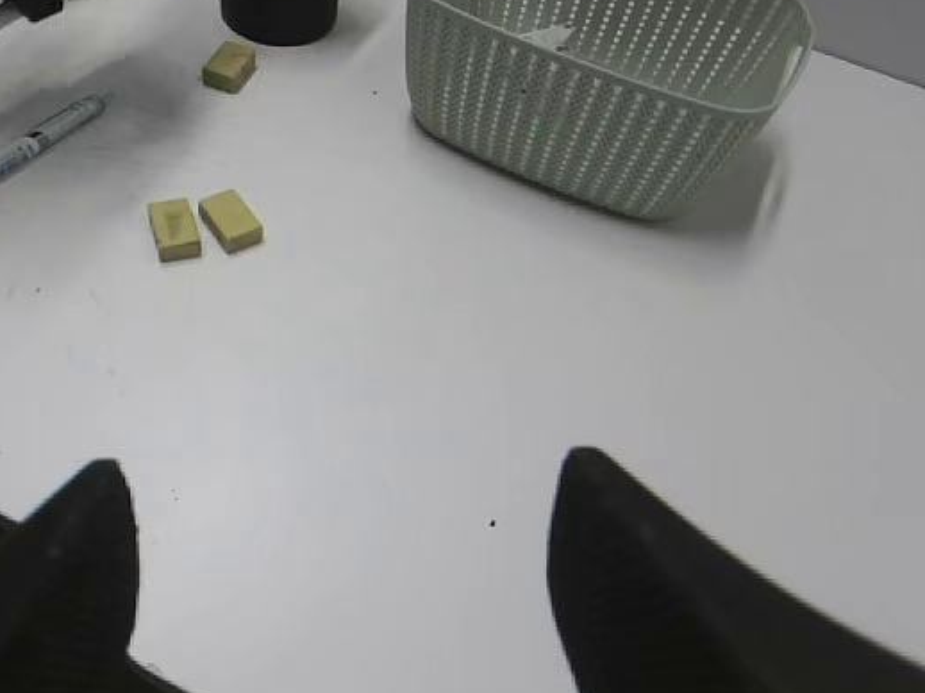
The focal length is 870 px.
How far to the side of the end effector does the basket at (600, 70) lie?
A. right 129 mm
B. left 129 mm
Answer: A
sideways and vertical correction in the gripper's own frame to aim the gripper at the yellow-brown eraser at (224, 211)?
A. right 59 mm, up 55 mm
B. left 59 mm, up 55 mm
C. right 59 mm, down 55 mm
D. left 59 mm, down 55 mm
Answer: D
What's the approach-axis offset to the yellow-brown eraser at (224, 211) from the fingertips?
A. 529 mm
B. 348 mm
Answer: B
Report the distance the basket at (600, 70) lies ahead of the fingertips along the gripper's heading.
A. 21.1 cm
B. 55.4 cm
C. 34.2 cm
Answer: C
